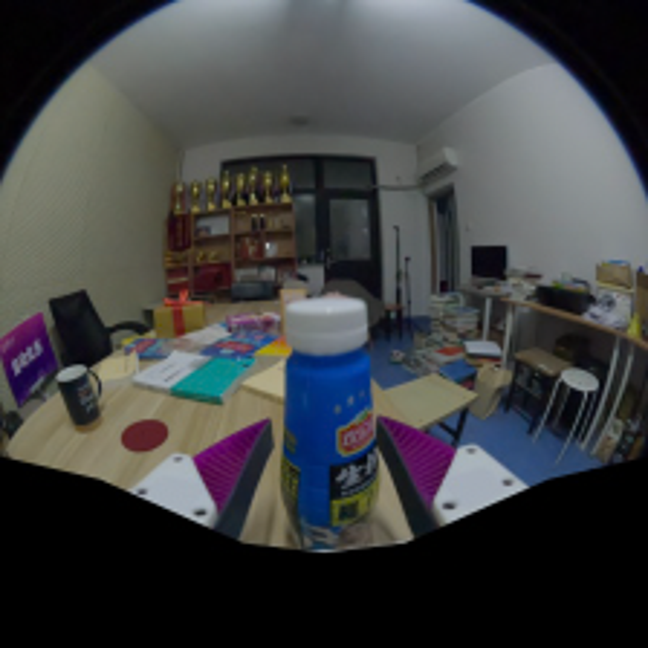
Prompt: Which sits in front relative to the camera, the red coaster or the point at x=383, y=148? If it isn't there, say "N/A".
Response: red coaster

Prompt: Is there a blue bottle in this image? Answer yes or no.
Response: yes

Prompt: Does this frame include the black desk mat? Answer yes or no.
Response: no

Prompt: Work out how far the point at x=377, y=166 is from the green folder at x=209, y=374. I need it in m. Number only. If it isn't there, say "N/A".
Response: 3.93

